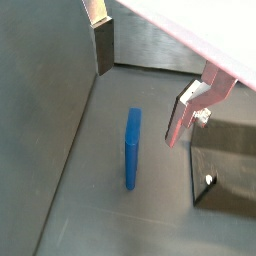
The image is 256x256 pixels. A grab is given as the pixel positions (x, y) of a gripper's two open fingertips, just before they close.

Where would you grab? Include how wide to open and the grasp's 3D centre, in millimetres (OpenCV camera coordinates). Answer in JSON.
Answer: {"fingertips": [[117, 141], [147, 146]], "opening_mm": 38, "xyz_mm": [9, 14, 199]}

